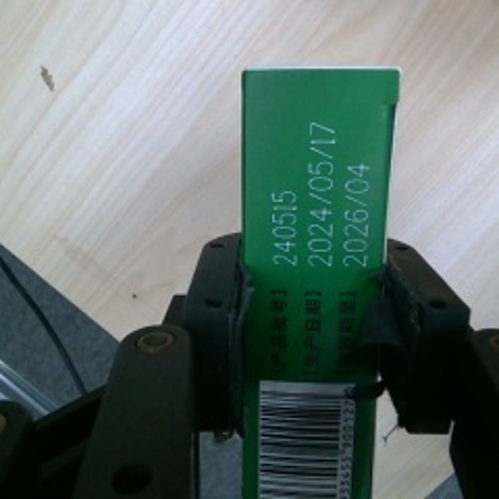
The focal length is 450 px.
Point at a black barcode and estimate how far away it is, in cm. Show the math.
Position in the image: (306, 410)
Edge pixels: (258, 439), (352, 443)
Size in pixels = √((352 − 258)² + (443 − 439)²) = 94 px
Real size ≈ 2.0 cm
Distance = focal length × real size / size in pixels = 450 × 2.0 / 94 = 9.6 cm
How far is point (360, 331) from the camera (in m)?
0.093
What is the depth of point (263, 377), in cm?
9.5
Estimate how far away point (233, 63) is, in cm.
27.5
